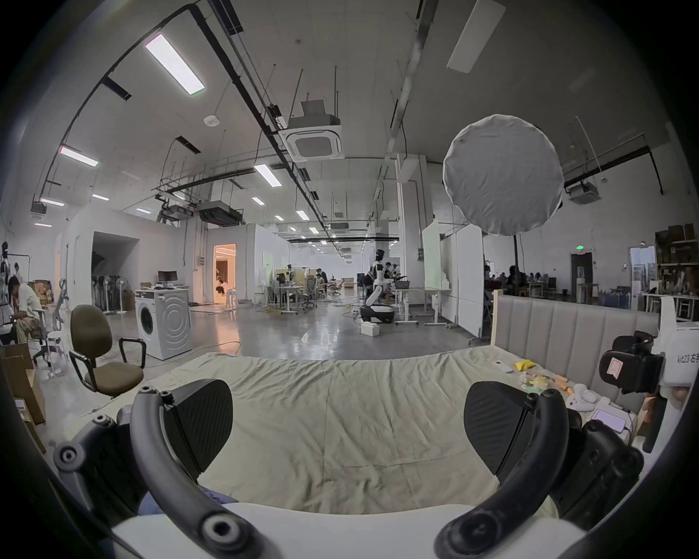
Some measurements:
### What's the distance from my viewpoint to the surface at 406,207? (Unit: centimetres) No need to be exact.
~619 centimetres

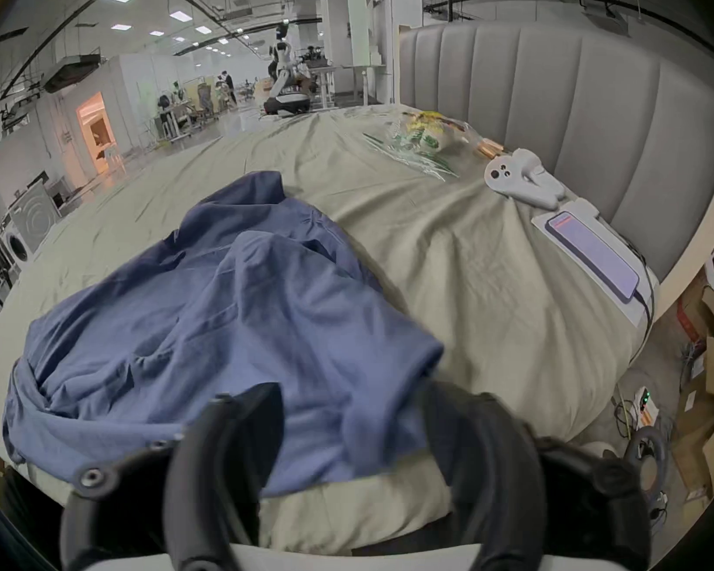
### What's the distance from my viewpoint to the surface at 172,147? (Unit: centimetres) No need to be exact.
~333 centimetres

